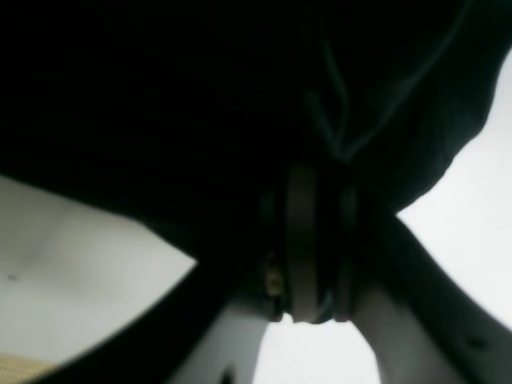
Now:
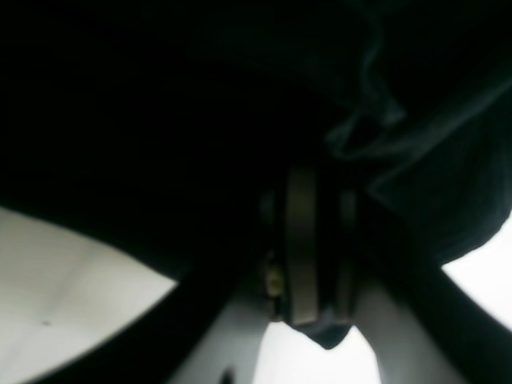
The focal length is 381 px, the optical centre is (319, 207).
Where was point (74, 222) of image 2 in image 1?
[46, 180]
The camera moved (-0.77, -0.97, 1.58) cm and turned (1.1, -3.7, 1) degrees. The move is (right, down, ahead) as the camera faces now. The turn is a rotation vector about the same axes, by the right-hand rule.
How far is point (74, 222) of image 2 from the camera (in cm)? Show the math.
In image 1: (46, 180)
Lens distortion: small
Without the rotation = (46, 180) rotated by (-1.1, 3.7, -1) degrees = (82, 193)
Shift in y = 193 - 222 = -29 px
Pixels from centre = 193 - 207 = -14 px
Depth = (focal length * move down - pixels from centre * move ahead) / shift = (381 * (-0.97) - (-14) * 1.58) / (-29) = (-369.57 - (-22.12)) / (-29) = -347.45 / (-29) = 12.0 cm
